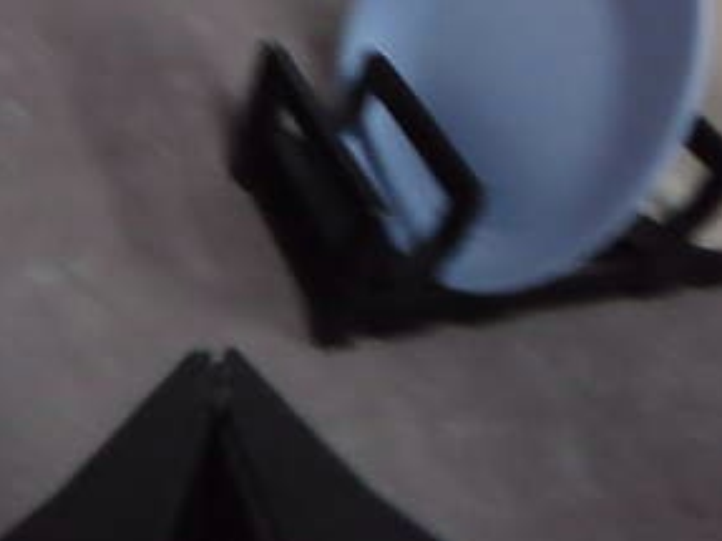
The z-distance from the camera to pixel 524,36 is 52 cm.
Pixel 524,36 and pixel 197,257 are 18 cm apart.
Between pixel 277,305 and pixel 544,529, the distance is 14 cm.
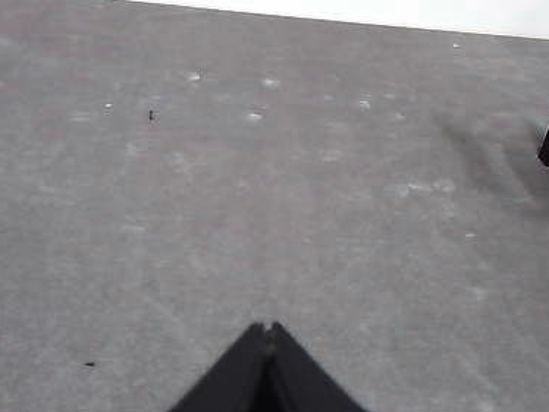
The z-distance from the camera to pixel 329,293 is 33 cm.
Pixel 157,175 and pixel 329,293 are 14 cm apart.
Between pixel 103,257 and pixel 84,204, the distance is 5 cm.
